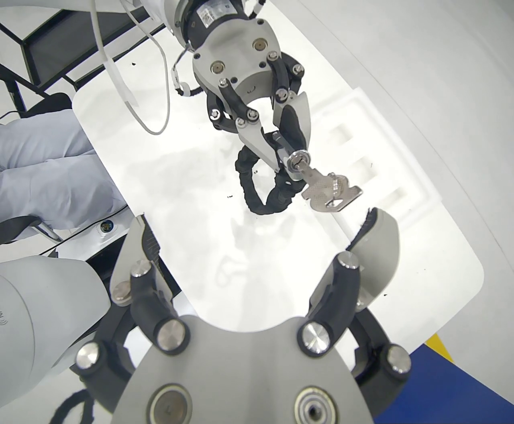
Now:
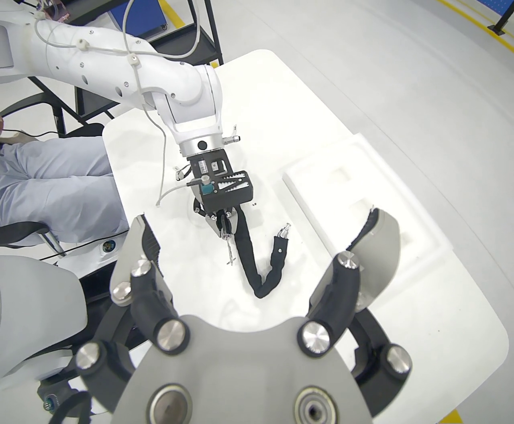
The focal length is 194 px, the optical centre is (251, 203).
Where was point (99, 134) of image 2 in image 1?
[68, 106]
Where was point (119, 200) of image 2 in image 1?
[108, 179]
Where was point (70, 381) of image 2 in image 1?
hidden
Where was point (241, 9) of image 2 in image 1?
out of view
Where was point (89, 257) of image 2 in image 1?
[88, 239]
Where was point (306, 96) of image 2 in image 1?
[299, 43]
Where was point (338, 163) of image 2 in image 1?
[337, 122]
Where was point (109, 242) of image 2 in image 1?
[106, 222]
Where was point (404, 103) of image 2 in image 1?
[393, 41]
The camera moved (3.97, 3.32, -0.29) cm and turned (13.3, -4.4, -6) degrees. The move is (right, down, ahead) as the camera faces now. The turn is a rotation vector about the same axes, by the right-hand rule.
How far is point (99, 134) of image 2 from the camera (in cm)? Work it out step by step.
In image 1: (68, 106)
Lens distortion: too large to triangulate
Estimated depth ≈ 77.0 cm
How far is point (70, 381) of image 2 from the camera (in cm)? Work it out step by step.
In image 1: hidden, so can't triangulate
Estimated depth ≈ 56.8 cm
